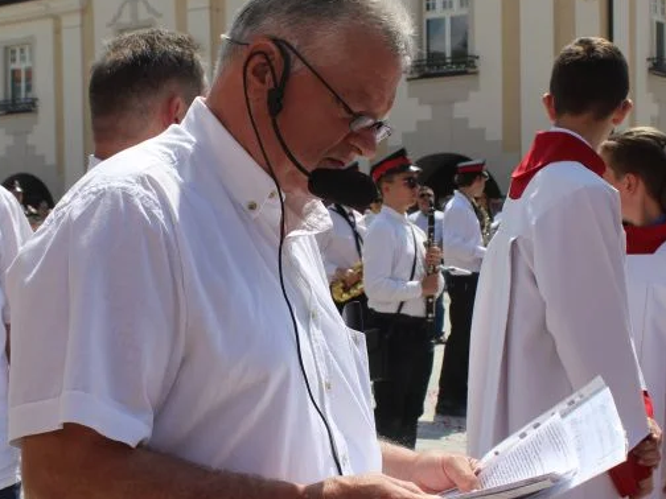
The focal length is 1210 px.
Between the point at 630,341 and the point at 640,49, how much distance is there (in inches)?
875

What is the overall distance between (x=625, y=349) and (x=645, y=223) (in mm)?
1425

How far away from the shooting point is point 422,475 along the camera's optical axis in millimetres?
2389

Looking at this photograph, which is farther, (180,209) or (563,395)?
(563,395)

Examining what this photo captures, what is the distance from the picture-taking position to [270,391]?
6.31 feet

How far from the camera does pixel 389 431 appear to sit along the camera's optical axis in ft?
29.1

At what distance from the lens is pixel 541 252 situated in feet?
11.9

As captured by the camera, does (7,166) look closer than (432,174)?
No

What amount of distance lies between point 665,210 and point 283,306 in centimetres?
319

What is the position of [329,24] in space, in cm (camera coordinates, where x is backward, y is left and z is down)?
(-203, 1, -38)

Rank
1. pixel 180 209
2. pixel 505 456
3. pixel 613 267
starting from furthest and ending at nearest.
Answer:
pixel 613 267
pixel 505 456
pixel 180 209

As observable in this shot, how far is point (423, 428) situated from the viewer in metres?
10.7

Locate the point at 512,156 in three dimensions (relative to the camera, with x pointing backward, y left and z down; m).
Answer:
(-24.49, -3.57, -1.86)

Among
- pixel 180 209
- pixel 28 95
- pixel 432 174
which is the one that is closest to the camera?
pixel 180 209

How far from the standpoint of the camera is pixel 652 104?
82.9 ft

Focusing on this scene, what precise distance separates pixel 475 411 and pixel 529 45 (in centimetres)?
2091

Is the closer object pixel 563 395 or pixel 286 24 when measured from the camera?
pixel 286 24

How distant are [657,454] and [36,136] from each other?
30.1 meters

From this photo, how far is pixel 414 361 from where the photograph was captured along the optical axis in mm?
9010

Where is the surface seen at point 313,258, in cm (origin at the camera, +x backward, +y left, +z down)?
(-241, 4, 2)

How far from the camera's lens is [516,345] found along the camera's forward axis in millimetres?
3718

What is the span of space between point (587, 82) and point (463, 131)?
69.3ft

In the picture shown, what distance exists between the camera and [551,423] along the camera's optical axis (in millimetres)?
2351
